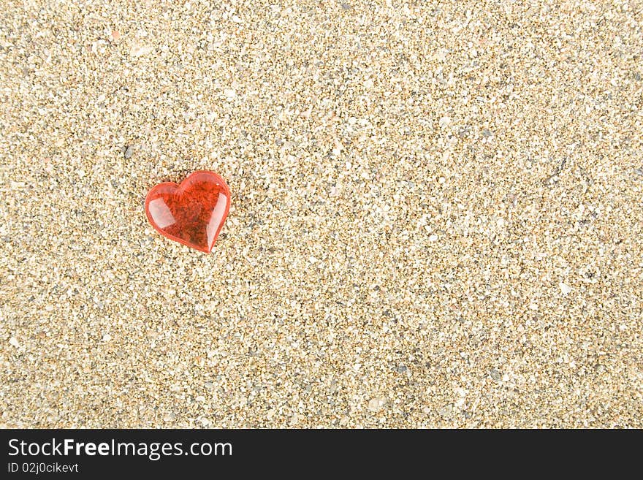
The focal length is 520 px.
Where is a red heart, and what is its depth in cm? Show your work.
Location: (190, 209)
Edges: (147, 218), (229, 202)
Size in pixels = √((229 - 147)² + (218 - 202)²) = 84 px
Real size ≈ 2.2 cm
Distance = focal length × real size / size in pixels = 520 × 2.2 / 84 = 13.6 cm
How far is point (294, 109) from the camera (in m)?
0.149
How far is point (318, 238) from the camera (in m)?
0.150
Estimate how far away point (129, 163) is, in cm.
14.8
